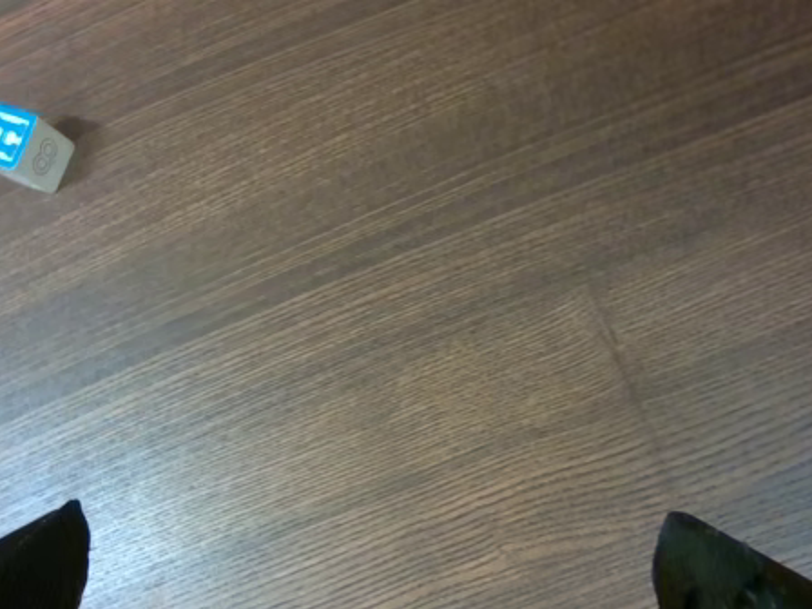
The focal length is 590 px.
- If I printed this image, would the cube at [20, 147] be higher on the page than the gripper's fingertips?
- Yes
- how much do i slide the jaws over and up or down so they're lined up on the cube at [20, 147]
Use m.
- Left: 0.173 m, up: 0.031 m
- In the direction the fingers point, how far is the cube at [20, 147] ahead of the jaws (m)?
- 0.223 m
